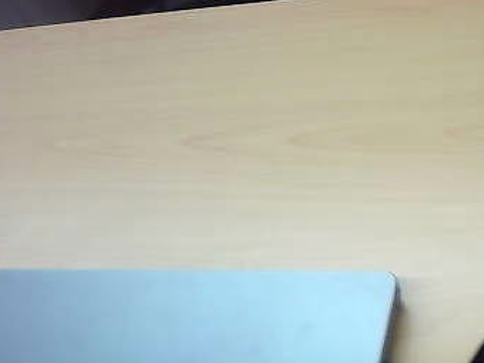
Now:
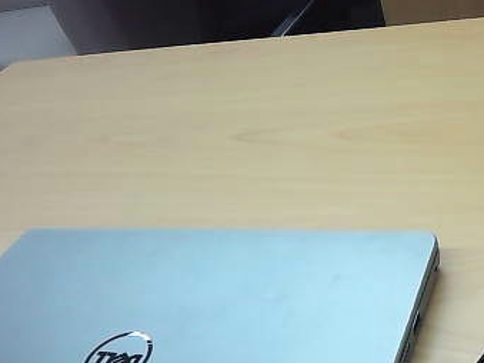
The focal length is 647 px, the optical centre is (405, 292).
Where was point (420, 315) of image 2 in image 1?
[385, 358]
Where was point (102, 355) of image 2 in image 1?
out of view
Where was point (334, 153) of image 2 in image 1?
[288, 165]
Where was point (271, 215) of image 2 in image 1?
[234, 241]
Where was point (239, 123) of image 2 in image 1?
[187, 126]
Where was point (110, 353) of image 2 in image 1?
out of view
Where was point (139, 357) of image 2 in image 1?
out of view
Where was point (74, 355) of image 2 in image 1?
out of view
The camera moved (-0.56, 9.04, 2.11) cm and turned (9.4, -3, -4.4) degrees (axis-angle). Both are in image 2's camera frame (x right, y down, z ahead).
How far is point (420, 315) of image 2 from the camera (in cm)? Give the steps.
Match in image 1: (385, 358)
Lens distortion: small
Without the rotation = (385, 358) rotated by (-9.4, 3, 4.4) degrees = (410, 467)
Disparity in y = 467 - 315 = 152 px
Pixels from centre = 467 - 292 = 175 px
Depth = (focal length * move down - pixels from centre * move ahead) / disparity = (647 * 9.04 - 175 * 2.11) / 152 = (5848.88 - 369.25) / 152 = 5479.63 / 152 = 36.1 cm
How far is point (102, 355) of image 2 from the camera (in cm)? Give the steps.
Match in image 1: out of view, so can't triangulate
Depth ≈ 37.0 cm
